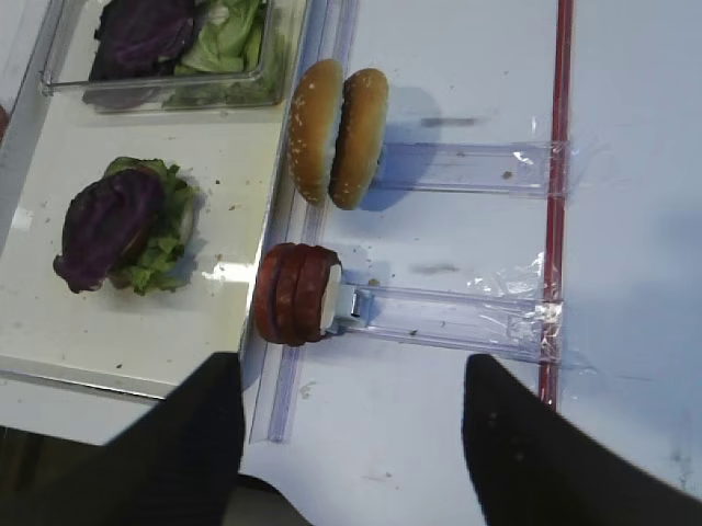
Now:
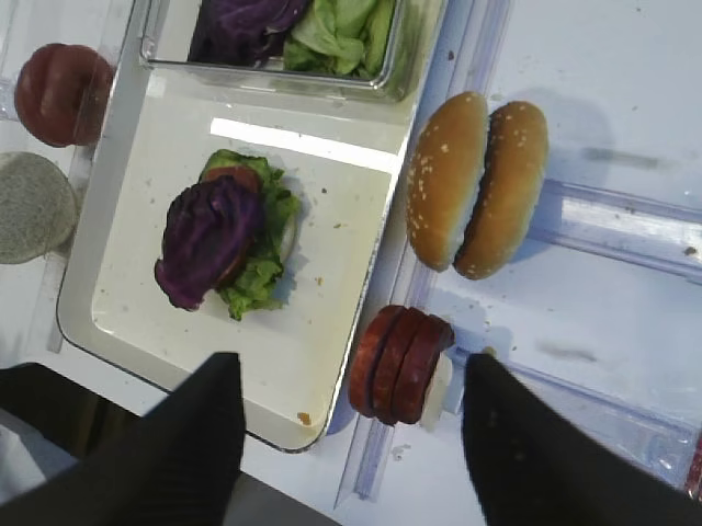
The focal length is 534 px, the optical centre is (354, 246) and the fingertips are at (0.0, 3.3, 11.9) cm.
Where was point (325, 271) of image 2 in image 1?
[223, 247]
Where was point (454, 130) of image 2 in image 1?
[318, 74]
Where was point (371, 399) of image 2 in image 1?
[275, 315]
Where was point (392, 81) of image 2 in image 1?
[267, 82]
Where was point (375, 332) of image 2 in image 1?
[272, 255]
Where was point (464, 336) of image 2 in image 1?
[351, 275]
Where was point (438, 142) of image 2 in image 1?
[307, 84]
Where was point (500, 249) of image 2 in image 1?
[364, 160]
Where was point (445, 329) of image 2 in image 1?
[332, 253]
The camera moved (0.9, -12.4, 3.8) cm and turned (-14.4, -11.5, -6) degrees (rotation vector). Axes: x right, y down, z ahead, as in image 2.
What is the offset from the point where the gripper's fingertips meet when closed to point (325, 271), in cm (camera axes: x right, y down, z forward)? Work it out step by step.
Match in image 1: (223, 247)
Lens distortion: small
Without the rotation = (223, 247) rotated by (14.4, 11.5, 6) degrees = (338, 103)
Shift in y = 103 − 271 = -168 px
Pixels from centre = 103 − 246 = -143 px
Depth = (focal length × move down − pixels from centre × move ahead) / shift = (534 × (-12.4) − (-143) × 3.8) / (-168) = (-6621.6 − (-543.4)) / (-168) = -6078.2 / (-168) = 36.2 cm
Right of the camera = (x − centre x) × depth / focal length = (325 − 354) × 36.2 / 534 = -2.0 cm
Down from the camera = (y − centre y) × depth / focal length = (271 − 246) × 36.2 / 534 = 1.7 cm
From the fingertips = (right, down, depth) − fingertips = (-2.0, 1.7, 36.2) − (0.0, 3.3, 11.9) = (-2.0, -1.6, 24.3) cm
Between the fingers? no
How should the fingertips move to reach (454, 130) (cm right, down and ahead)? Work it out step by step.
Match in image 1: (318, 74)
Lens distortion: small
Without the rotation = (318, 74) rotated by (14.4, 11.5, 6) degrees = (457, -91)
Shift in y = -91 − 130 = -221 px
Pixels from centre = -91 − 246 = -337 px
Depth = (focal length × move down − pixels from centre × move ahead) / shift = (534 × (-12.4) − (-337) × 3.8) / (-221) = (-6621.6 − (-1280.6)) / (-221) = -5341 / (-221) = 24.2 cm
Right of the camera = (x − centre x) × depth / focal length = (454 − 354) × 24.2 / 534 = 4.5 cm
Down from the camera = (y − centre y) × depth / focal length = (130 − 246) × 24.2 / 534 = -5.3 cm
From the fingertips = (right, down, depth) − fingertips = (4.5, -5.3, 24.2) − (0.0, 3.3, 11.9) = (4.5, -8.6, 12.3) cm
Between the fingers? no
